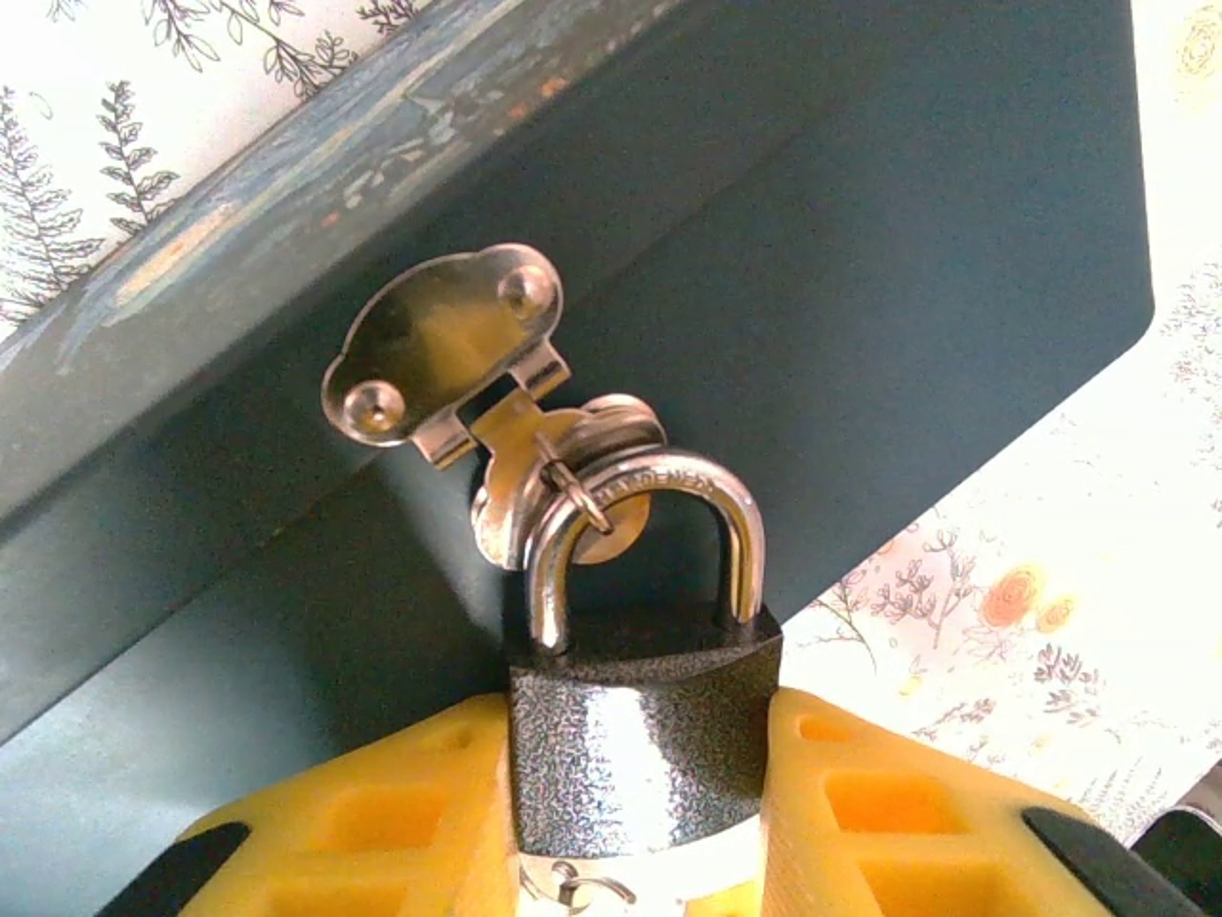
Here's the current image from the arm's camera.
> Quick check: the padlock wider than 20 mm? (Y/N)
Y
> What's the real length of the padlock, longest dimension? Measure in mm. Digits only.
45
